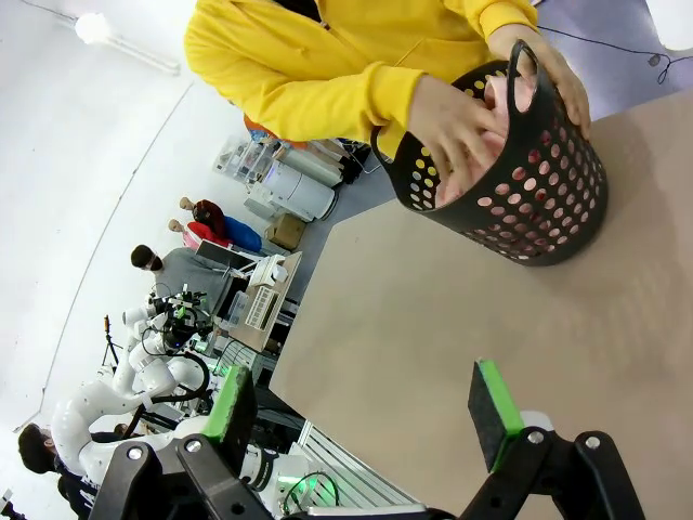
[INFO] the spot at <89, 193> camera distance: 3.80 m
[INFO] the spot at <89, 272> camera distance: 3.85 m
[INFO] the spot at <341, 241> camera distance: 1.21 m
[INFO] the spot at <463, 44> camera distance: 0.64 m
